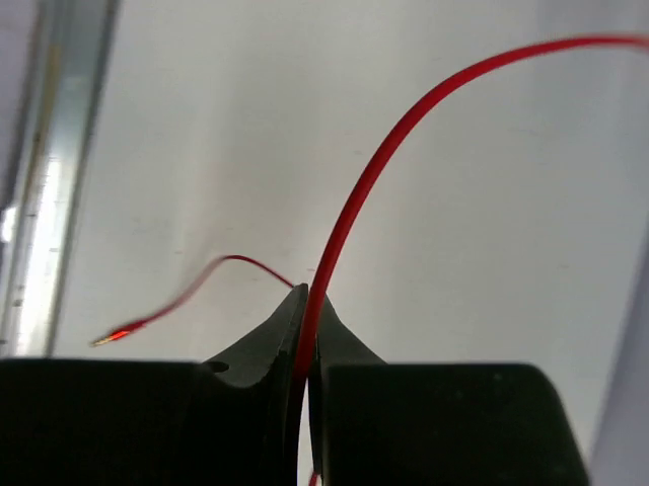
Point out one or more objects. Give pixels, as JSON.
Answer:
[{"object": "cable", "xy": [385, 152]}]

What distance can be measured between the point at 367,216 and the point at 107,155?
8.92 inches

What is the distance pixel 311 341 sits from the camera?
0.099m

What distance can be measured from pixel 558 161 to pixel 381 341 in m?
0.332

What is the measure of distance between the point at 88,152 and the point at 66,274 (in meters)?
0.089

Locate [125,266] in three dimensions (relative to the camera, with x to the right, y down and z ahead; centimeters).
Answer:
(-15.0, 1.3, 29.8)

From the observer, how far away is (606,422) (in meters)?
0.574

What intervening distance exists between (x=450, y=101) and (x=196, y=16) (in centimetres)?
25.9

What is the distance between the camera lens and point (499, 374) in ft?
0.130

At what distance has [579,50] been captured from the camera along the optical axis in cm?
49.3

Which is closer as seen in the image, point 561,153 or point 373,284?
point 373,284

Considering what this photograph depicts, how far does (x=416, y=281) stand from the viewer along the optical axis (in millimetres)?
428

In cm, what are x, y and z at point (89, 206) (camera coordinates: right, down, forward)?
(-16.8, -3.1, 28.1)

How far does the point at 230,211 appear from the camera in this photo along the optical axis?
1.075 feet

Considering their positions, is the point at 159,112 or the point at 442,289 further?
the point at 442,289

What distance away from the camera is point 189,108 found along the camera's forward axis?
30.2cm

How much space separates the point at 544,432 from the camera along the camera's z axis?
3.6 cm

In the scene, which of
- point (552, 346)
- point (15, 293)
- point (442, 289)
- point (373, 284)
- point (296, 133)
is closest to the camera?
point (15, 293)
